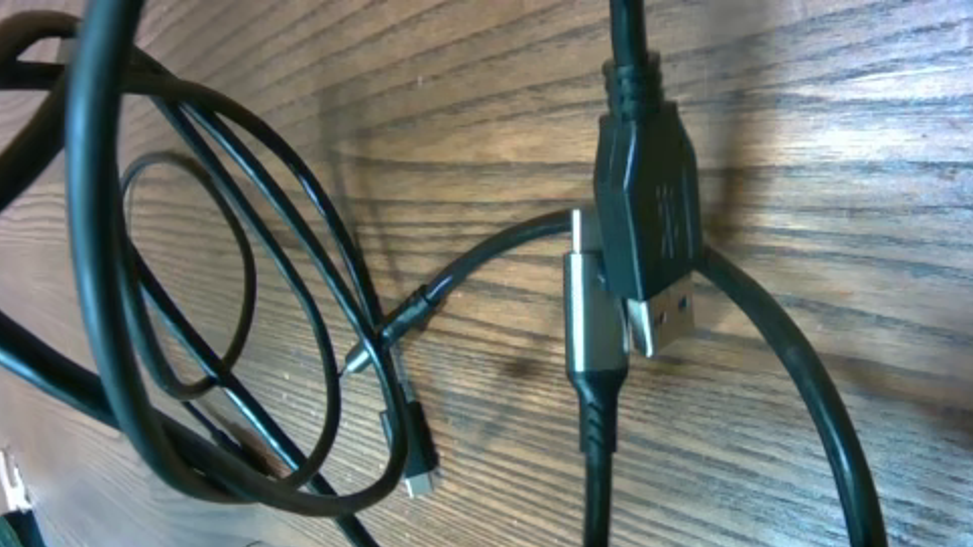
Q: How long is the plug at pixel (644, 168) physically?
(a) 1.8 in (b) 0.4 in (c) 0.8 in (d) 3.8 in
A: a
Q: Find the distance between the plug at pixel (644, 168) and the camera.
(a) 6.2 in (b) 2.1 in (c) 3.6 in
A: c
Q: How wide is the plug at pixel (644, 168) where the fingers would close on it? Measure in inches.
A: 0.6 in
